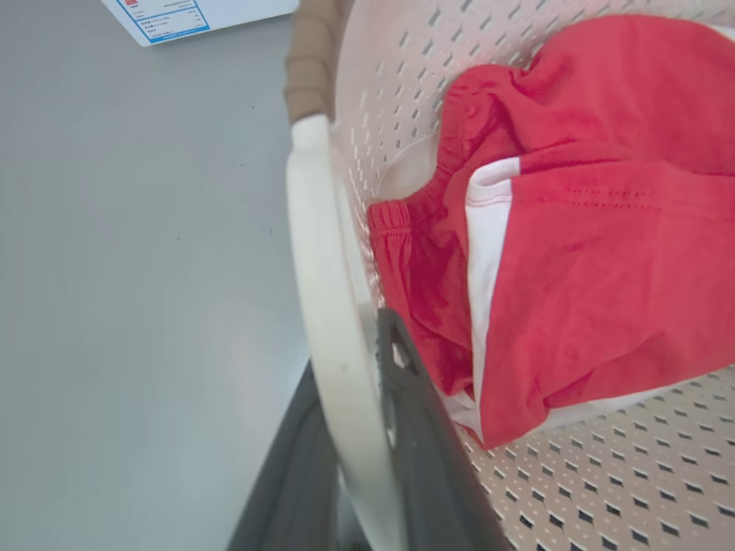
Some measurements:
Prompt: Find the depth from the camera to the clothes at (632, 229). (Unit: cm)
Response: ~12.7 cm

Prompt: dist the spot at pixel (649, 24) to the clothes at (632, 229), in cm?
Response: ~8.3 cm

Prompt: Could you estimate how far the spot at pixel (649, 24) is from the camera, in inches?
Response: ~5.3 in

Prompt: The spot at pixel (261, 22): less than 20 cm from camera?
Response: no

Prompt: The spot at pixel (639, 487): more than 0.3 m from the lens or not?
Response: no

